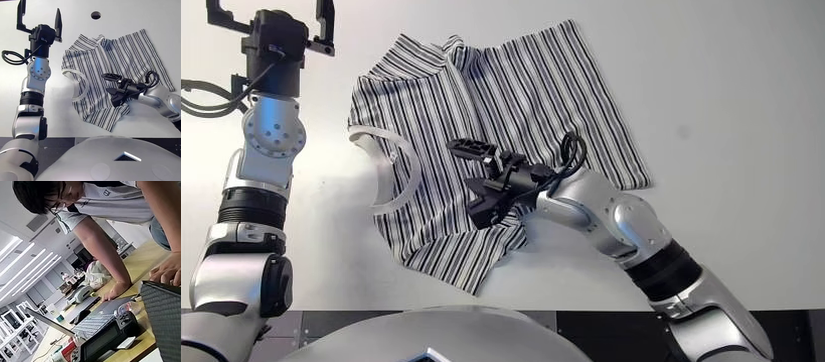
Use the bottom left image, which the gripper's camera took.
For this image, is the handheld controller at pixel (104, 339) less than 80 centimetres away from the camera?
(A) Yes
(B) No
(A) Yes
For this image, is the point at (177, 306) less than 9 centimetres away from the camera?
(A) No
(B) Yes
(B) Yes
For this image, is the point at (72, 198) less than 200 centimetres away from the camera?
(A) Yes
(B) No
(A) Yes
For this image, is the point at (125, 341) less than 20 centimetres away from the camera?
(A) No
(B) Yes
(A) No
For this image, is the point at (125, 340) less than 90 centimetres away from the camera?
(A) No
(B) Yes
(B) Yes
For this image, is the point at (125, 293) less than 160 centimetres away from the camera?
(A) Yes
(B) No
(A) Yes
